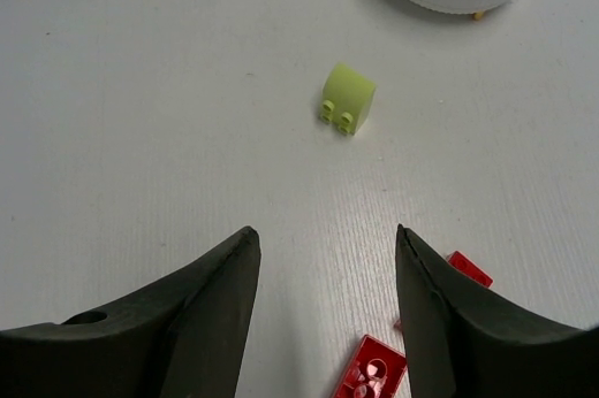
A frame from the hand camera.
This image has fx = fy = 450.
**Question:** Is the red brick at [363, 390] leftward or rightward of the gripper?
**Answer:** right

**Question:** Along the tool's pointing axis, how far past the tip is the loose lime-green brick at [348, 97]? (in centimeters) Number only.
**Answer:** 16.4

**Question:** What is the distance between the camera and the red brick at [363, 390]? (in centimeters) Number only.
**Answer:** 26.8

**Question:** Left/right offset of the loose lime-green brick at [348, 97] with respect to the end effector? (in centimeters)
**Answer:** right: 0.7

